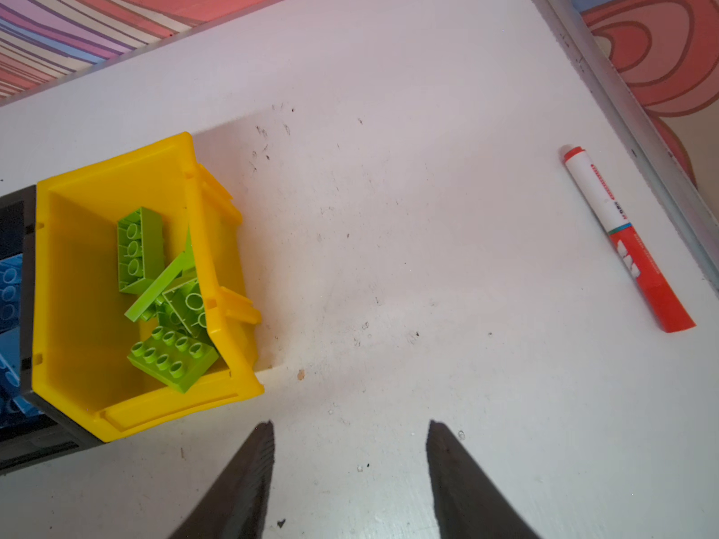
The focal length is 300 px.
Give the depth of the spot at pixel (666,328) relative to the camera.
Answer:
0.226 meters
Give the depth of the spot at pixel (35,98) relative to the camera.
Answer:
0.344 meters
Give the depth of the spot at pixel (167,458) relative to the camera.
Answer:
0.235 meters
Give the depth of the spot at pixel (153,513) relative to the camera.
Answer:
0.227 meters
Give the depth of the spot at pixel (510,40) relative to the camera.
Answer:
0.306 meters
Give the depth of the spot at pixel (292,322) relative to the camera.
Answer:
0.254 meters
